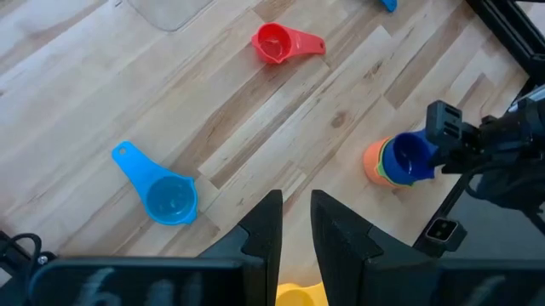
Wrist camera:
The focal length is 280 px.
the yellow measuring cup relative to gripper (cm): right: 4, down: 26, forward: 21
